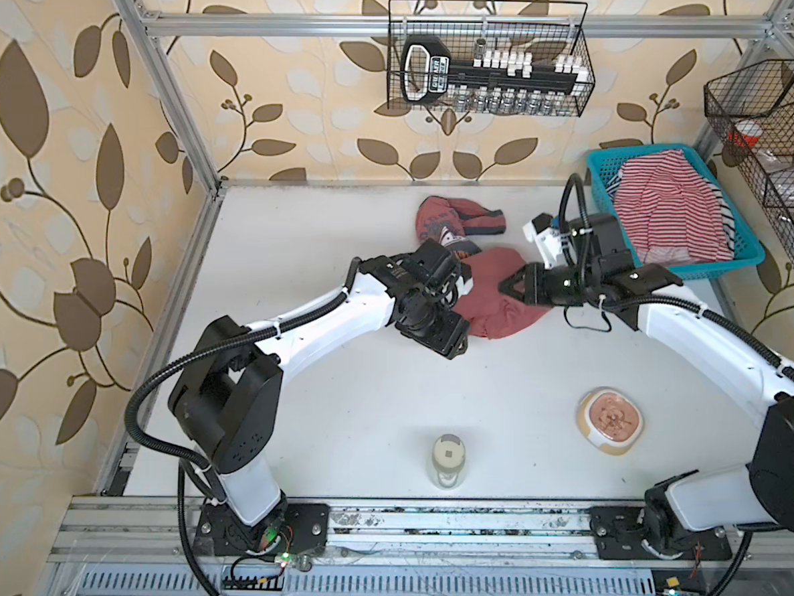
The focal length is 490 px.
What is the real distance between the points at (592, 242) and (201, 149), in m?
0.933
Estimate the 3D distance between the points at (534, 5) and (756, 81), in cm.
45.9
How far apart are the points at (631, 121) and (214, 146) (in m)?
0.979
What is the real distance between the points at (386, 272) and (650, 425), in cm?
56.8
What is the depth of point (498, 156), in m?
1.205
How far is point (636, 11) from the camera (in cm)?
92.9
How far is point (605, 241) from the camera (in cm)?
66.1
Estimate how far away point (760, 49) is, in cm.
94.7
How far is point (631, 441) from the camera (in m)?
0.818
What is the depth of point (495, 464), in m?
0.827
